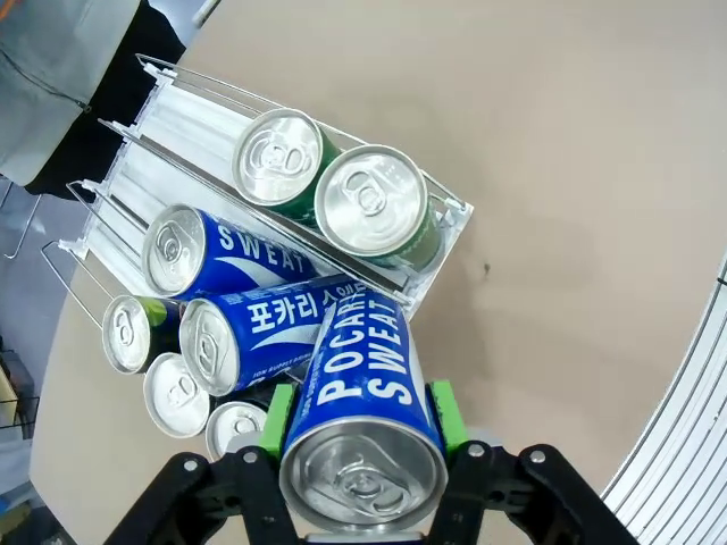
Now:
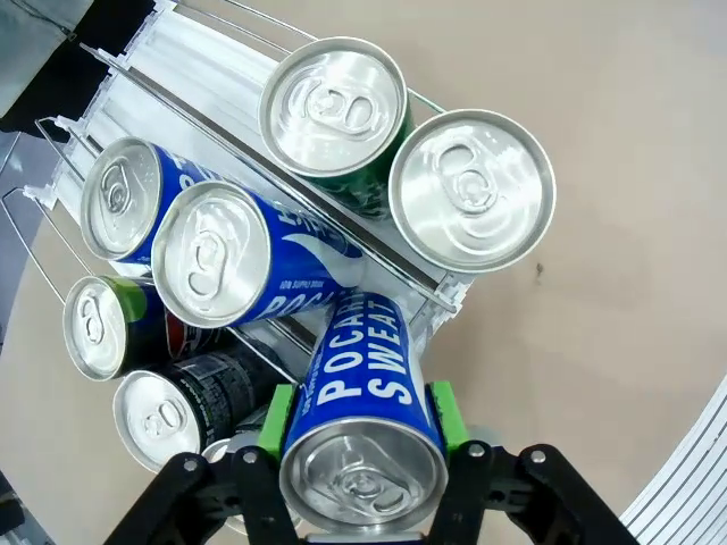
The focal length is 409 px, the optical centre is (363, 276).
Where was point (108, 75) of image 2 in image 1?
[123, 143]
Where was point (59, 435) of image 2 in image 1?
[97, 455]
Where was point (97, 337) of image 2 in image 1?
[128, 340]
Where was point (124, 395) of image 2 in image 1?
[152, 377]
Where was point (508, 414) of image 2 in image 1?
[475, 394]
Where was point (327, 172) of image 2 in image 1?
[276, 201]
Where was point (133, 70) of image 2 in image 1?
[144, 138]
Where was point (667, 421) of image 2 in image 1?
[633, 390]
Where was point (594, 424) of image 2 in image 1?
[558, 397]
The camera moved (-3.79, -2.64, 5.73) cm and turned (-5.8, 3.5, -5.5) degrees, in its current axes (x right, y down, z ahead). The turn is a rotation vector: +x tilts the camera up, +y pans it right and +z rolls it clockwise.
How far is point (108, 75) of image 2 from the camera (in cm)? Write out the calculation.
Match in image 1: (123, 143)
Lens distortion: too large to triangulate
Depth ≈ 30.7 cm
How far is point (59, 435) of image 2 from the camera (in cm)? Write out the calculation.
Match in image 1: (97, 455)
Lens distortion: too large to triangulate
Depth ≈ 33.4 cm
